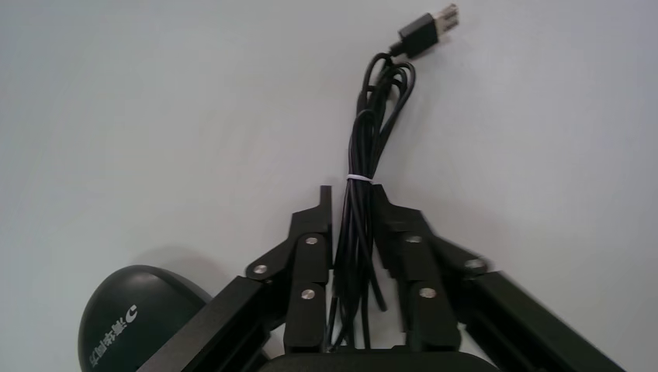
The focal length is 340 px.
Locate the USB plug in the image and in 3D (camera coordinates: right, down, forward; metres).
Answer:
[428,30], at (0.047, -0.077, 0.161)

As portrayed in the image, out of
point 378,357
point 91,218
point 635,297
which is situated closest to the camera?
point 378,357

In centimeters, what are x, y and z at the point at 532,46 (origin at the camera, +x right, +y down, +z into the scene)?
(10.2, -7.3, 16.8)

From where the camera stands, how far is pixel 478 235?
159 mm

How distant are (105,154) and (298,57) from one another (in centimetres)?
12.9

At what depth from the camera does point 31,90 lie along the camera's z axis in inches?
8.58

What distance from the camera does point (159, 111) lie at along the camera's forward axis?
0.652 feet

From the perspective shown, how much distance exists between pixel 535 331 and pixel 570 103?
129 millimetres

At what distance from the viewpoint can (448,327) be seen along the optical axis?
82 mm

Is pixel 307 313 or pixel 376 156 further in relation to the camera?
pixel 376 156

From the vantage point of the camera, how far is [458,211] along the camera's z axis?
0.162 meters

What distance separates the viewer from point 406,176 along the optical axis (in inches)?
6.64

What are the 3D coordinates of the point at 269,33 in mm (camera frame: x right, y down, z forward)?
(-35, -91, 194)

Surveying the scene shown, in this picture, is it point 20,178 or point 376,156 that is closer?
point 376,156

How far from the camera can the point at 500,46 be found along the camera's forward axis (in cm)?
17.1

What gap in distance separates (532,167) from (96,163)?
0.240 meters

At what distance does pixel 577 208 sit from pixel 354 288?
0.109 metres

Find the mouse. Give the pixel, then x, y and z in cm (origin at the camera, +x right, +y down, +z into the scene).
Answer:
(128, 321), at (-9.5, 6.2, 15.8)

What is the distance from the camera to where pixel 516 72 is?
0.550 ft
